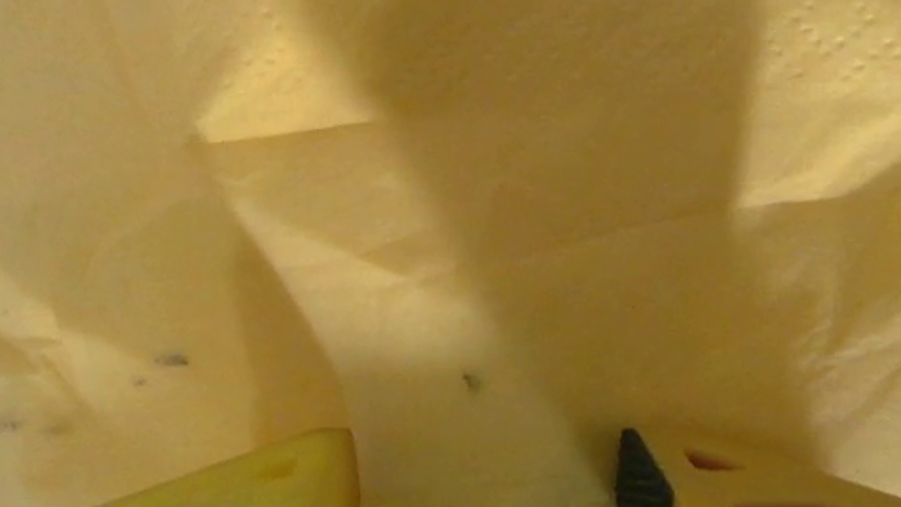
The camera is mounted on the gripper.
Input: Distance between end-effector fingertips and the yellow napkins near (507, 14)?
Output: 0.056 m
